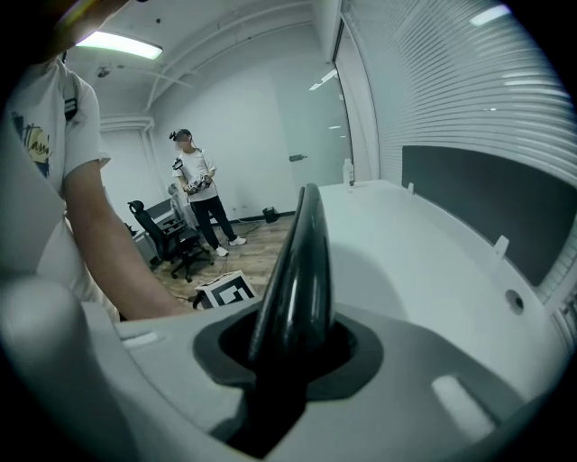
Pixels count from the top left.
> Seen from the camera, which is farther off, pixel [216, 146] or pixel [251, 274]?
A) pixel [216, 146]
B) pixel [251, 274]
A
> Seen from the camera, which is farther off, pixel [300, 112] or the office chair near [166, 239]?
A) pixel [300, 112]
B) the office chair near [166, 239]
A
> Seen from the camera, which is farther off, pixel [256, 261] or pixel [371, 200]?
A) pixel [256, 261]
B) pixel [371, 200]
A
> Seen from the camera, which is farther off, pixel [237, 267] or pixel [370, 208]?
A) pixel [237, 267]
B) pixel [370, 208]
A
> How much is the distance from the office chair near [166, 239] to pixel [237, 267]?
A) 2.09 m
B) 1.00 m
B
